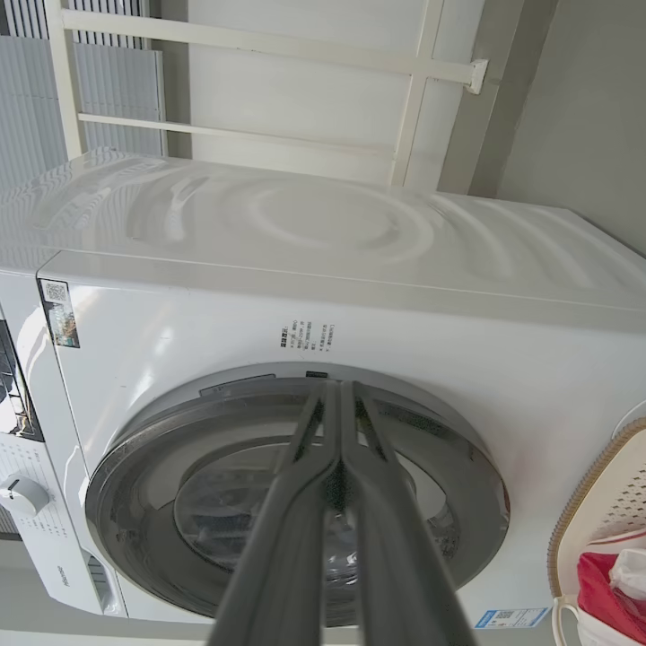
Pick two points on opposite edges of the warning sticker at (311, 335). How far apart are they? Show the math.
True size ≈ 5.1 cm
Edge pixels: (280, 333), (334, 338)
Apparent size = √((334 - 280)² + (338 - 333)²) = 54 px
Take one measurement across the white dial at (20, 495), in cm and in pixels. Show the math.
True size ≈ 5.9 cm
Edge pixels: (2, 483), (41, 509)
Apparent size = √((41 - 2)² + (509 - 483)²) = 47 px
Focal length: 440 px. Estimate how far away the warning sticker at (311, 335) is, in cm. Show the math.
Depth = focal length × true size / apparent size = 440 × 5.1 / 54 = 41.6 cm
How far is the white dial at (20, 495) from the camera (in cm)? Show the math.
Depth = focal length × true size / apparent size = 440 × 5.9 / 47 = 55.2 cm
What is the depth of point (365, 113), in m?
1.174
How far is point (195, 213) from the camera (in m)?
0.536
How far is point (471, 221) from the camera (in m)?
0.640
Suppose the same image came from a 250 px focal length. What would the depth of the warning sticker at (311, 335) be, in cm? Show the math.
Depth = focal length × true size / apparent size = 250 × 5.1 / 54 = 23.6 cm
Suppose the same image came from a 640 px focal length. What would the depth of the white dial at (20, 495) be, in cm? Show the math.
Depth = focal length × true size / apparent size = 640 × 5.9 / 47 = 80.3 cm
